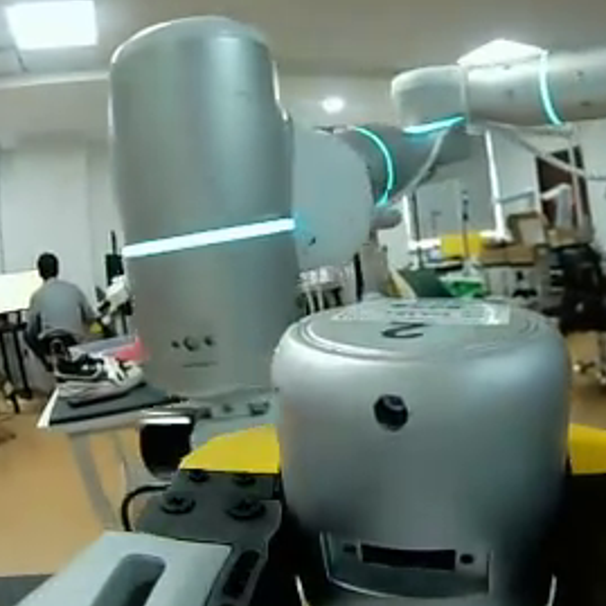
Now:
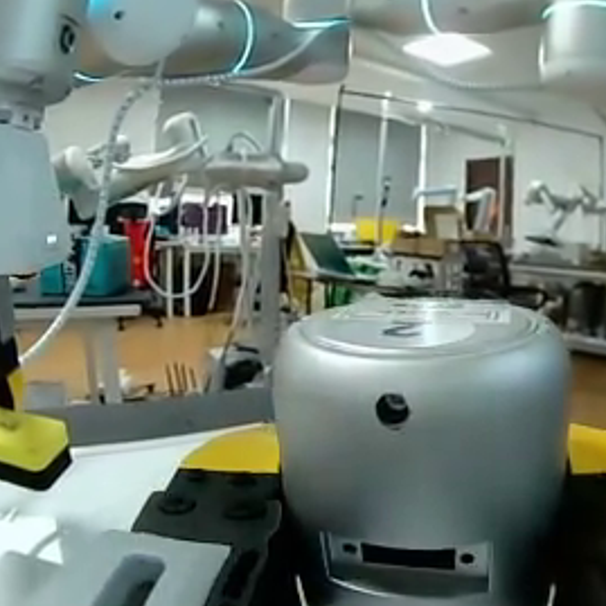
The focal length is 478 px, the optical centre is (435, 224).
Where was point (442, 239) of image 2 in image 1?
[530, 245]
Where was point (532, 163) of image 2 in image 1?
[601, 150]
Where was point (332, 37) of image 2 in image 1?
[454, 138]
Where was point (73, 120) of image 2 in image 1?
hidden
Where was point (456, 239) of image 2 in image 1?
[543, 243]
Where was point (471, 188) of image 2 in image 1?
[546, 186]
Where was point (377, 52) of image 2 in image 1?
hidden
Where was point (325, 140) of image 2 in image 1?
hidden
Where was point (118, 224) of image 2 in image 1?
hidden
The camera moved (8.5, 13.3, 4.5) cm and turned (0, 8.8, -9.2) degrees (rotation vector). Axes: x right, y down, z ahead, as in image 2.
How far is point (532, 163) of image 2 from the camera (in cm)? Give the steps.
Same point in image 1: (601, 150)
Lens distortion: too large to triangulate
Depth by eye ≈ 491.7 cm
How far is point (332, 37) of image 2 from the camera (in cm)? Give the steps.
Same point in image 1: (454, 138)
Lens distortion: too large to triangulate
Depth by eye ≈ 60.0 cm
